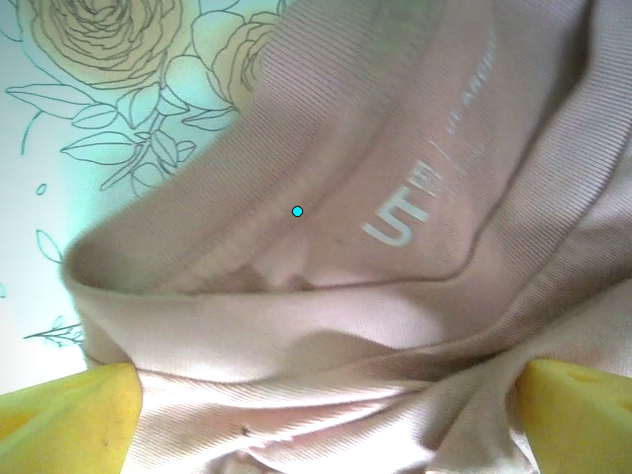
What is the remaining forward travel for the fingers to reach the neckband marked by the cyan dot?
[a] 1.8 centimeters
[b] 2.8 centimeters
a
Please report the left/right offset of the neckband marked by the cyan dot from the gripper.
0.7 centimeters left.
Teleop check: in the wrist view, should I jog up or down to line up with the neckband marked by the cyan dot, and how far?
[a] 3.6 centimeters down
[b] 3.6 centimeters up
b
